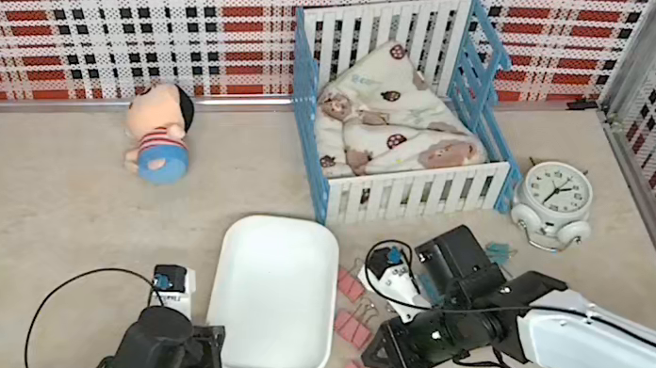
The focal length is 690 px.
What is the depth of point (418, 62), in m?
1.19
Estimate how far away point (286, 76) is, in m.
1.27
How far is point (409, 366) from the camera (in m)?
0.76
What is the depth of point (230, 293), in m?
0.98
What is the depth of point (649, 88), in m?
1.18
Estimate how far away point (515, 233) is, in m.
1.05
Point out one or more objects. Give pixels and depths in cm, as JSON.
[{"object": "patterned baby blanket", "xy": [379, 116], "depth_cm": 119.2}]
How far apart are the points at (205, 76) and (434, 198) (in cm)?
47.4
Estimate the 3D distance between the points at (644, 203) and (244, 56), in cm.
72.2
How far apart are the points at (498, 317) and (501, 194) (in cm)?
44.8
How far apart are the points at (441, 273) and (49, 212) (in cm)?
64.6
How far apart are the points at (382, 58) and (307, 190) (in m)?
0.25
